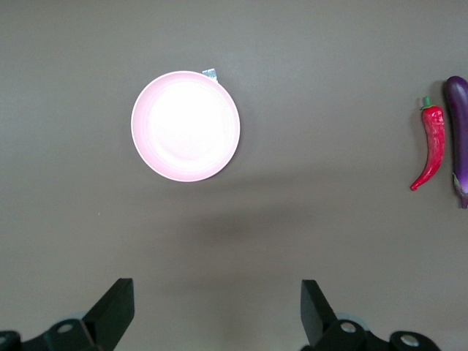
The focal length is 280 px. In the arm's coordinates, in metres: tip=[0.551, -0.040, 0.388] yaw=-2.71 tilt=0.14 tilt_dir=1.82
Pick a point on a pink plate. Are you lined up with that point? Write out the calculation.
Pink plate: at (186, 126)
Where the gripper would land: (235, 165)
Gap right in the image ~ -0.089 m
Gap up in the image ~ 0.077 m
Image right, in the arm's axes = (cos(yaw), sin(yaw)) = (cos(-2.71), sin(-2.71)) = (-0.908, -0.418)
Image up, in the arm's axes = (-sin(yaw), cos(yaw)) = (0.418, -0.908)
Move = gap right * image right + gap up * image up = -0.089 * (-0.908, -0.418) + 0.077 * (0.418, -0.908) = (0.113, -0.033) m
Goal = tip + move = (0.551, -0.040) + (0.113, -0.033) = (0.664, -0.073) m
Length of the move = sqrt(0.113**2 + (-0.033)**2) = 0.118 m
Lined up (within 0.02 m)? 0.118 >= 0.02, so no
